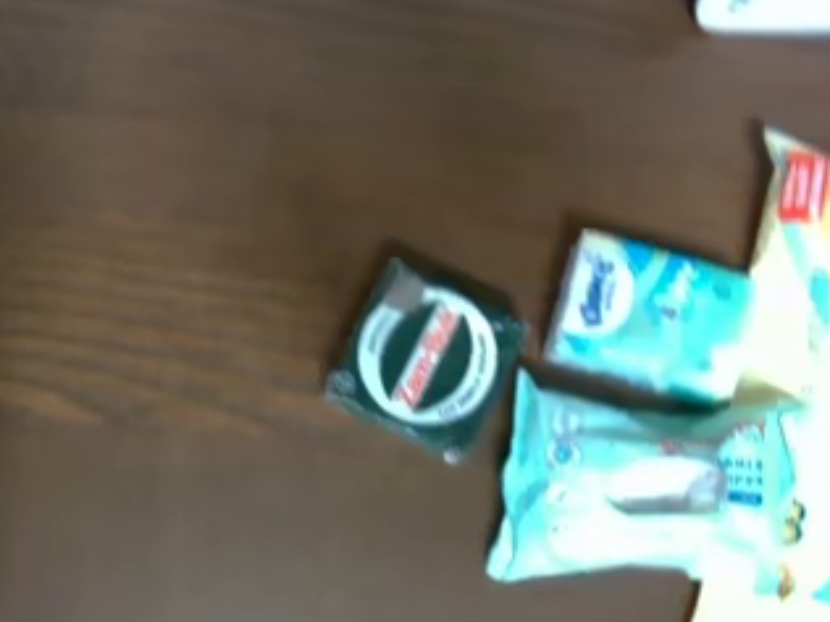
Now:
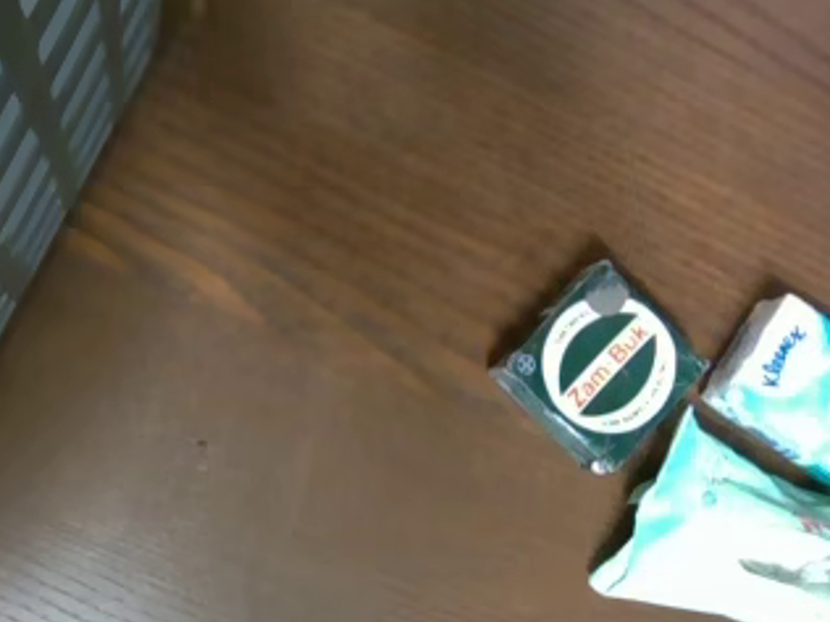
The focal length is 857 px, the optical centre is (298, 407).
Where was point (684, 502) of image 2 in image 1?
[542, 465]
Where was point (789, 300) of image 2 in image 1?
[586, 237]
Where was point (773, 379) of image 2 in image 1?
[594, 317]
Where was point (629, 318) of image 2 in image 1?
[432, 306]
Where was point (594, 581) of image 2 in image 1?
[491, 569]
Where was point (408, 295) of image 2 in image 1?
[230, 352]
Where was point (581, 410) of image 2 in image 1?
[414, 408]
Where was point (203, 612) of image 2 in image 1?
out of view
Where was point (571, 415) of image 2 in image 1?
[405, 416]
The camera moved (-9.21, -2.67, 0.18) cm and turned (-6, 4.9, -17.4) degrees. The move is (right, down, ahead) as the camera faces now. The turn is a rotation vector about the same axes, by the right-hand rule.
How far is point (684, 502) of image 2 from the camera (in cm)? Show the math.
In image 1: (542, 465)
Lens distortion: small
With the camera's turn undone = (542, 465) rotated by (6, -4.9, 17.4) degrees = (450, 434)
Disparity in x = 450 - 684 = -234 px
Pixels from centre = 450 - 298 = 152 px
Depth = (focal length * move right - pixels from centre * move ahead) / disparity = (857 * (-9.21) - 152 * 0.18) / (-234) = (-7892.97 - 27.36) / (-234) = -7920.33 / (-234) = 33.8 cm
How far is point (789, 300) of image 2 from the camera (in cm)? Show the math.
In image 1: (586, 237)
Lens distortion: small
With the camera's turn undone = (586, 237) rotated by (6, -4.9, 17.4) degrees = (563, 232)
Disparity in x = 563 - 789 = -226 px
Pixels from centre = 563 - 298 = 265 px
Depth = (focal length * move right - pixels from centre * move ahead) / disparity = (857 * (-9.21) - 265 * 0.18) / (-226) = (-7892.97 - 47.7) / (-226) = -7940.67 / (-226) = 35.1 cm
